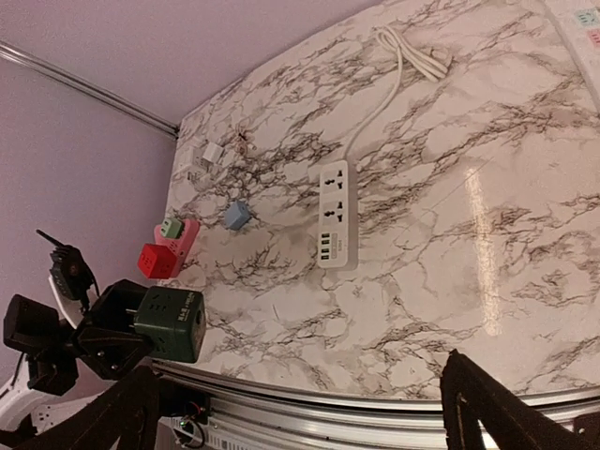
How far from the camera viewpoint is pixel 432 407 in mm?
324

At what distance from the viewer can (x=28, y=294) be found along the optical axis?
1.861 feet

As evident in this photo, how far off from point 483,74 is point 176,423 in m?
0.891

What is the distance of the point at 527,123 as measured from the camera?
0.332m

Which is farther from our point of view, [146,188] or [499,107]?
[146,188]

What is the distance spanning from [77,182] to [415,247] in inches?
32.03

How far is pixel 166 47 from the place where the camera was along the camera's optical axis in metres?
0.685

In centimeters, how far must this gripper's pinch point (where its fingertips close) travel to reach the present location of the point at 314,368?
38.6

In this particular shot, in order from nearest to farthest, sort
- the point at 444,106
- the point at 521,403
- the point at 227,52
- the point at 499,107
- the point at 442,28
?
the point at 521,403, the point at 499,107, the point at 444,106, the point at 442,28, the point at 227,52

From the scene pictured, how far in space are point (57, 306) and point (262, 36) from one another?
0.807 metres

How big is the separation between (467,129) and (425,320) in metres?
0.259

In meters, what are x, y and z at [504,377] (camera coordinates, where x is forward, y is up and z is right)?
(0.283, -0.174, 0.240)

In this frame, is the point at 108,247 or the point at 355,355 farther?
the point at 108,247

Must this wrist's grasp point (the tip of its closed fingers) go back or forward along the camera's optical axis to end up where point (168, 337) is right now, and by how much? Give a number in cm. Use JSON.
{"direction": "forward", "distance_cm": 17.1}

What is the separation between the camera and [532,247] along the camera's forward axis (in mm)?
303

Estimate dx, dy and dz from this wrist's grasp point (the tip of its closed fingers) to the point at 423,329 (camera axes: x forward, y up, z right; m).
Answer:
(0.269, -0.079, 0.160)

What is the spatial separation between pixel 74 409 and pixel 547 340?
73.5cm

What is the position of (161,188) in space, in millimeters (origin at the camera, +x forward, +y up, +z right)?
(948, 105, -407)

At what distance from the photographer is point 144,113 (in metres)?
0.912

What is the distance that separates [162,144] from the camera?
0.980 meters

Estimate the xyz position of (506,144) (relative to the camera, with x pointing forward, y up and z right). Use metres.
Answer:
(0.347, 0.101, 0.276)

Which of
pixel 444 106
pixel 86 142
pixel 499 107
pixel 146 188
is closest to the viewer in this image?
pixel 499 107

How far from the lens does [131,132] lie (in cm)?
89.2

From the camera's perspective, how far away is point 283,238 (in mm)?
545

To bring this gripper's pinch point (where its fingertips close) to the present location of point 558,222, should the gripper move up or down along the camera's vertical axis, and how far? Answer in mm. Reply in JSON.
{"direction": "up", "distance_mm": 52}

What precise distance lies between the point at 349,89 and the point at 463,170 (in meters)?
0.263
